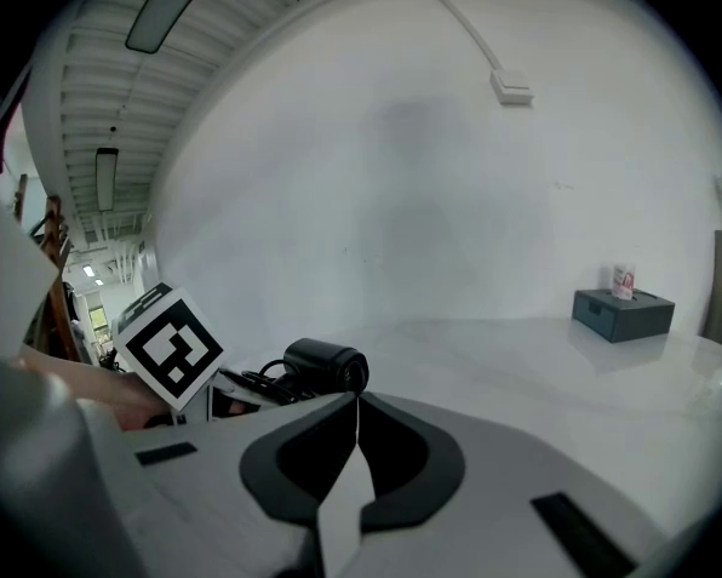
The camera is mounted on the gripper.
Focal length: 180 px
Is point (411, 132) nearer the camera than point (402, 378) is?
no
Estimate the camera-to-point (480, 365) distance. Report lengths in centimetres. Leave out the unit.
26.3
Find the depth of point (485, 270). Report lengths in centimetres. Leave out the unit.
38.9
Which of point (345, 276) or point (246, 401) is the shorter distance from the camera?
point (246, 401)
